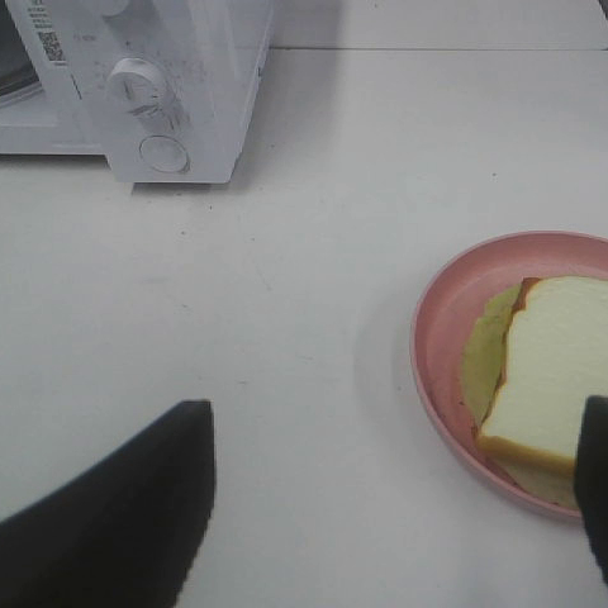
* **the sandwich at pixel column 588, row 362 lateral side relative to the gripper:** right
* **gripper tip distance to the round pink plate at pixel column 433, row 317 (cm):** 31
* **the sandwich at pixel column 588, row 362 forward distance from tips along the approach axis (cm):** 22
